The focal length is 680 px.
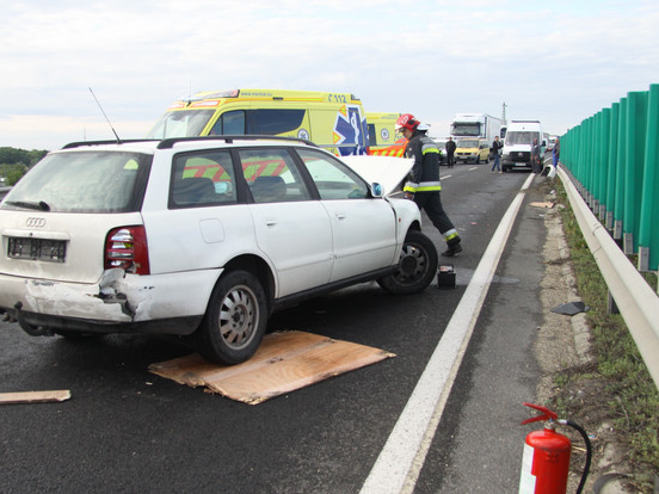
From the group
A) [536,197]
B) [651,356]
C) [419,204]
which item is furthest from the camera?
[536,197]

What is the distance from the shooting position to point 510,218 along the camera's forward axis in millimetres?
14274

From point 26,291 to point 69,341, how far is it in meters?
1.19

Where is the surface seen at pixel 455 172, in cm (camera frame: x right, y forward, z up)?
(637, 3414, 377)

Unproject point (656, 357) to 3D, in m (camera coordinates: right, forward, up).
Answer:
(1.54, 3.18, -0.52)

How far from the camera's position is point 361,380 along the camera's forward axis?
456 centimetres

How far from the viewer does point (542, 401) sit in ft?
13.7

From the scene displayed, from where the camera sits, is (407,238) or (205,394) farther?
(407,238)

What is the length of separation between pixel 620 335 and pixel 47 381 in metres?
4.19

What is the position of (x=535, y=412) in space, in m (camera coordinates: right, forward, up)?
(1.23, 4.03, -0.99)

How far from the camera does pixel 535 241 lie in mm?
11142

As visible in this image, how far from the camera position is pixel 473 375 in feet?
15.2

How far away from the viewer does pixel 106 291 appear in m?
4.12

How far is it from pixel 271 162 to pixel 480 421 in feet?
8.55

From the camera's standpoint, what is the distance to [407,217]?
6803mm

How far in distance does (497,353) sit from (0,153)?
48.9ft

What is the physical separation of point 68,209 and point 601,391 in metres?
3.58

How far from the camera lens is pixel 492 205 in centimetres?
1715

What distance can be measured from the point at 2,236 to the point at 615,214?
16.9ft

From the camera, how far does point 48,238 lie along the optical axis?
4327 millimetres

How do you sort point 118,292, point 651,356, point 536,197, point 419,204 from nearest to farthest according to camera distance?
point 651,356, point 118,292, point 419,204, point 536,197

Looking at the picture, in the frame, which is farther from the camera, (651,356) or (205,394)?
(205,394)

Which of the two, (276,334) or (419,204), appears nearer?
(276,334)
